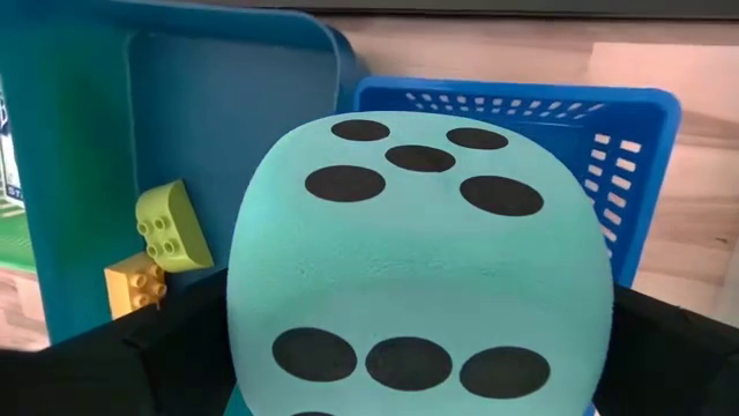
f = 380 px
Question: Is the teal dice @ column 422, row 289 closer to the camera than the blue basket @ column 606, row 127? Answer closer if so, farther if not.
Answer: Closer

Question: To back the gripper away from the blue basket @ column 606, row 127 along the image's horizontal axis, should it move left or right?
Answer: Left

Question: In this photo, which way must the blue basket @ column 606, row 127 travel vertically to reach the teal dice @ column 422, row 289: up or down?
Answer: Down

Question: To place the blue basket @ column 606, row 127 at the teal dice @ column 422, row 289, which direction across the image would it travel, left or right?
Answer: Left

